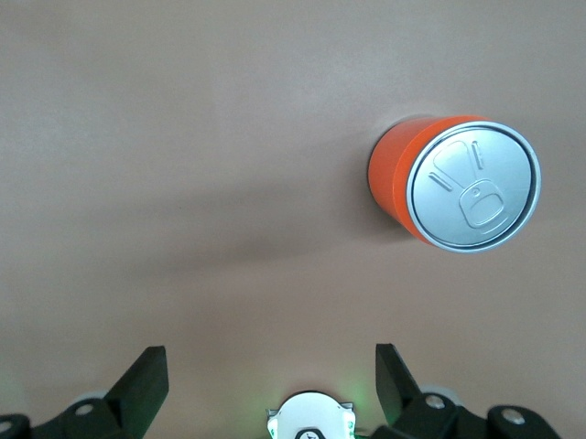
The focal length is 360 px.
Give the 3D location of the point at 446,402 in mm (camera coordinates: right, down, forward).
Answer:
(44, 53, 102)

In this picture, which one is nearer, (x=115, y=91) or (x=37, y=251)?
(x=115, y=91)

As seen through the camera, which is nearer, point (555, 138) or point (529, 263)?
point (555, 138)

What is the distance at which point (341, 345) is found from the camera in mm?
719

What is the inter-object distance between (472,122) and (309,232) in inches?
13.19

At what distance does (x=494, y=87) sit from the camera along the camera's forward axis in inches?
23.08

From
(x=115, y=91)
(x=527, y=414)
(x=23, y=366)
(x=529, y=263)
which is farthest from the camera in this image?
(x=23, y=366)

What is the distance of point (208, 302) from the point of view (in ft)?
2.283

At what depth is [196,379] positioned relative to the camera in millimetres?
744

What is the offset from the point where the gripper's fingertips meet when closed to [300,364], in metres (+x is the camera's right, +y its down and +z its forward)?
(0.022, 0.238, 0.568)

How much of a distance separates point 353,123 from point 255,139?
0.563 ft

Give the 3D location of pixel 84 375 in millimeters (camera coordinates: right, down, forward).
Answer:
(-447, 329, 745)

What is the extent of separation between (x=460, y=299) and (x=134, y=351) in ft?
2.189

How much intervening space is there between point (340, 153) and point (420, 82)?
0.574ft

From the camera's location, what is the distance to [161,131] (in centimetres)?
61.0

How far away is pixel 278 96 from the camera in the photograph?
23.37 inches

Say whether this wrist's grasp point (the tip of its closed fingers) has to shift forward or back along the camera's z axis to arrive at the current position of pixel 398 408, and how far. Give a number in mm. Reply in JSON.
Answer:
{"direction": "back", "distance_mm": 45}

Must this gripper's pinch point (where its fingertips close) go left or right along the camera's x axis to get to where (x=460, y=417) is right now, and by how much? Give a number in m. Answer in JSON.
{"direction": "right", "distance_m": 0.058}

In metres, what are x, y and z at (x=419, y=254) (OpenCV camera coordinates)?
(0.234, 0.064, 0.666)

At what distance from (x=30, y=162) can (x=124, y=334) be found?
0.370 meters

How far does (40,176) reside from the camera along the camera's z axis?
632 mm

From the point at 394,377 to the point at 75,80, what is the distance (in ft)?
2.235

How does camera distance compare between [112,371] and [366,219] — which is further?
[112,371]

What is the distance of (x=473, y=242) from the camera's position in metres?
0.450

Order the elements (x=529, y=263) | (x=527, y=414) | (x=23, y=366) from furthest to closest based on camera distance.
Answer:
1. (x=23, y=366)
2. (x=529, y=263)
3. (x=527, y=414)

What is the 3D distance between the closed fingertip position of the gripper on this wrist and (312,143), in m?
0.492

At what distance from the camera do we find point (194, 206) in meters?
0.645
